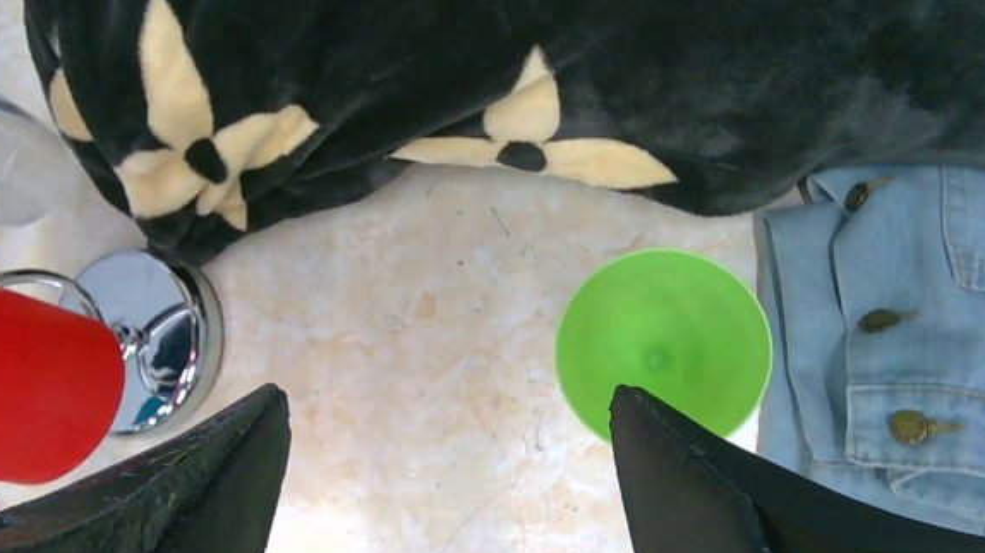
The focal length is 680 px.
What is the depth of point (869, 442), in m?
0.34
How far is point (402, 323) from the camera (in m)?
0.47
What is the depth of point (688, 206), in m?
0.38
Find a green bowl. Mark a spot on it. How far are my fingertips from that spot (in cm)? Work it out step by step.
Where the fingertips would meet: at (453, 397), depth ≈ 14.9 cm
Green bowl: at (663, 322), depth ≈ 27.1 cm
Ahead = object depth - fingertip depth = 27.1 - 14.9 = 12.2 cm
Right of the fingertips ≈ 8.2 cm
Down from the fingertips ≈ -1.4 cm
Total distance = √(ahead² + right² + down²) = √(12.2² + 8.2² + (-1.4)²) = 14.8 cm
